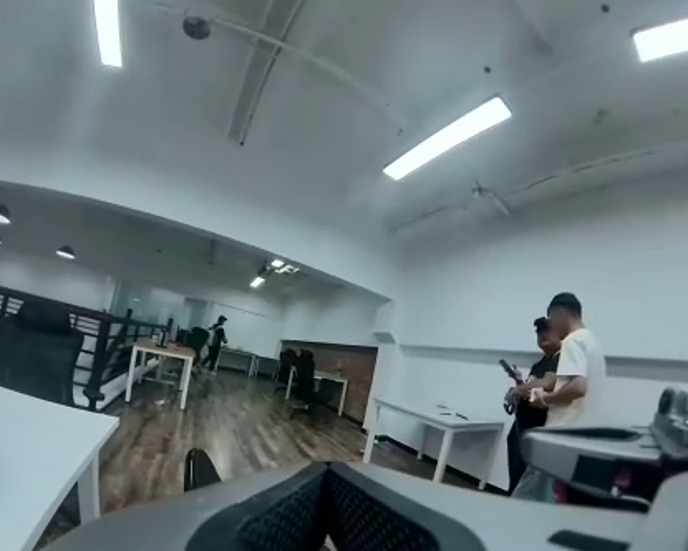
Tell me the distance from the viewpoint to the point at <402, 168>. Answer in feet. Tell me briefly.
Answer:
Roughly 8.0 ft.
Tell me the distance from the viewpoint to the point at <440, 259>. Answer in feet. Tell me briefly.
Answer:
Roughly 12.2 ft.
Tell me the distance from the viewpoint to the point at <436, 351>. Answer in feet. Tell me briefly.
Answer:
Roughly 10.8 ft.
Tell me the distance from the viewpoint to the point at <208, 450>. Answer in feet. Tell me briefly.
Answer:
Roughly 5.7 ft.
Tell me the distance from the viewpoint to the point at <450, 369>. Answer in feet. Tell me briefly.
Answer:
Roughly 9.8 ft.
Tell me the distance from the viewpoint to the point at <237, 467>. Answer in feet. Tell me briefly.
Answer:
Roughly 5.2 ft.
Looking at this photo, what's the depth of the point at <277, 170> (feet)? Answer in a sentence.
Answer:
I'd say 11.2 ft.
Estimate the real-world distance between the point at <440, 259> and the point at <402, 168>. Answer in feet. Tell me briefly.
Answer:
5.7 ft or so.
